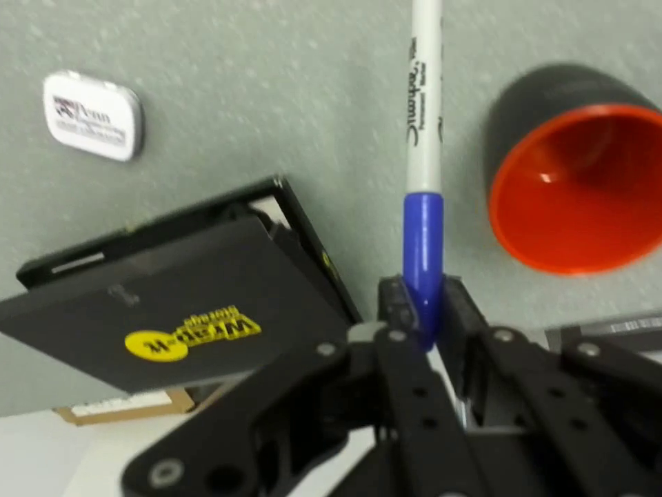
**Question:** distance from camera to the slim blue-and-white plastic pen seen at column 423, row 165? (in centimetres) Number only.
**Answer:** 16.7

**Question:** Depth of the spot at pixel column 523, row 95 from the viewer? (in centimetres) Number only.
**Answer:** 26.7

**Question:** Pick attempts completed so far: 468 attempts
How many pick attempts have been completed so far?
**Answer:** 468 pick attempts have been completed so far.

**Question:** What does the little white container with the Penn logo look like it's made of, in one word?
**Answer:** Metal

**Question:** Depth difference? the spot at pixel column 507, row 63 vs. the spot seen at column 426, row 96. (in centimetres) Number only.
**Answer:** 11.9

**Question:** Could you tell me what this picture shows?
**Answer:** A black gripper holds a blue-and-white Sharpie above a speckled grey surface with a red-and-black cup, a small white tin and a black Wrap-It Storage box.

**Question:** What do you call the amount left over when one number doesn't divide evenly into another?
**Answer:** The remainder

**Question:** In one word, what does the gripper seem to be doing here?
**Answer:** Grasping

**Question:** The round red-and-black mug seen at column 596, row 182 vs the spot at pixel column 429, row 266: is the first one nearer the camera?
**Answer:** No

